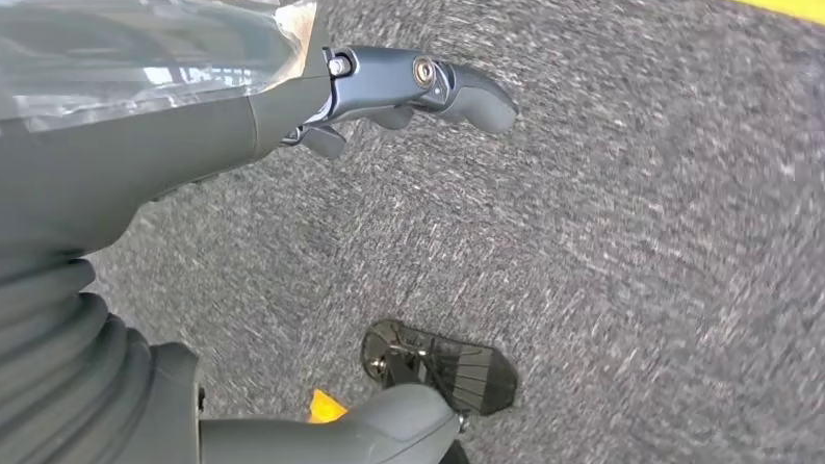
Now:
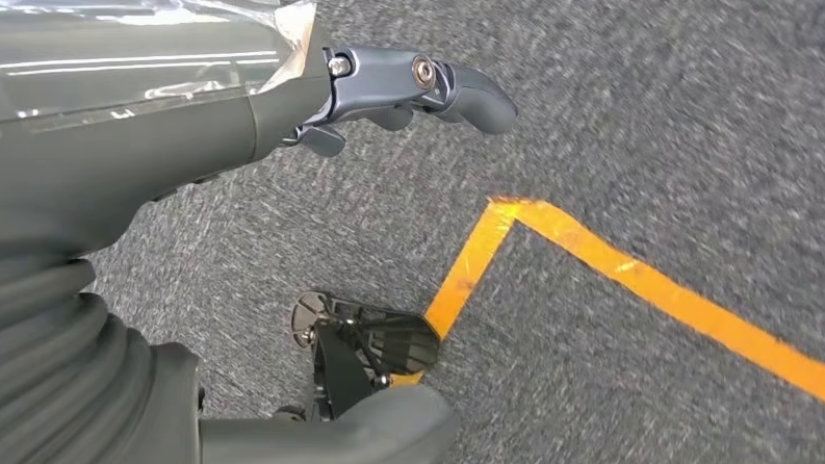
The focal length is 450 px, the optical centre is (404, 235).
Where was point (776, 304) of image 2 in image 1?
out of view
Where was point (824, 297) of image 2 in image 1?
out of view
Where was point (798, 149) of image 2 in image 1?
out of view
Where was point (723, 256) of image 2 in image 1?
out of view
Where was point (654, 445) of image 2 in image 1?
out of view
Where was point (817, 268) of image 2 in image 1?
out of view
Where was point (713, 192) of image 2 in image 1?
out of view
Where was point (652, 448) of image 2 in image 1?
out of view
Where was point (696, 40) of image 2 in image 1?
out of view
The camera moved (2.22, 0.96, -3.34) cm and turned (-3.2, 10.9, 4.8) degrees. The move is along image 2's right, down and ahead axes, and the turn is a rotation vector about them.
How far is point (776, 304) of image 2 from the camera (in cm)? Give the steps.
Same point in image 1: out of view, so can't triangulate
Estimated depth ≈ 57.7 cm
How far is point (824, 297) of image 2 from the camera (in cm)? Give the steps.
Same point in image 1: out of view, so can't triangulate
Estimated depth ≈ 56.3 cm
